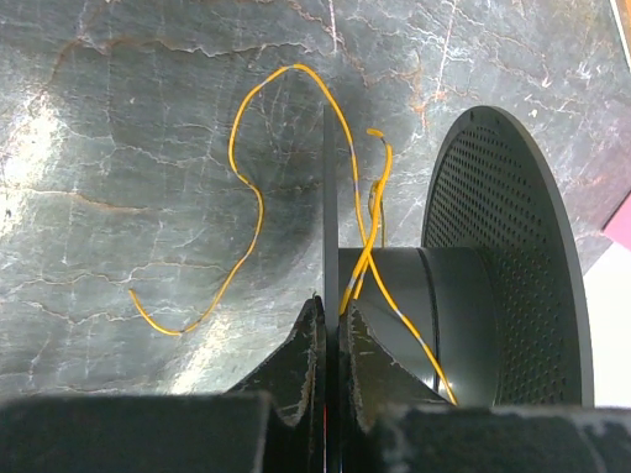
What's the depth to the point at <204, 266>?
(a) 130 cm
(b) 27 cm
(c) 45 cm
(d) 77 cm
(b) 27 cm

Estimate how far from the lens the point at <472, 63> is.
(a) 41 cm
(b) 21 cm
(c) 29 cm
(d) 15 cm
(c) 29 cm

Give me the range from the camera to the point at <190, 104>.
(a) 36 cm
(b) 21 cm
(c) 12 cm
(b) 21 cm

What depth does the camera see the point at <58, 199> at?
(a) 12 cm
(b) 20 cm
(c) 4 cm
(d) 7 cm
(b) 20 cm

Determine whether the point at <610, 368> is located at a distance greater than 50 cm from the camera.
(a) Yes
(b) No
(a) Yes

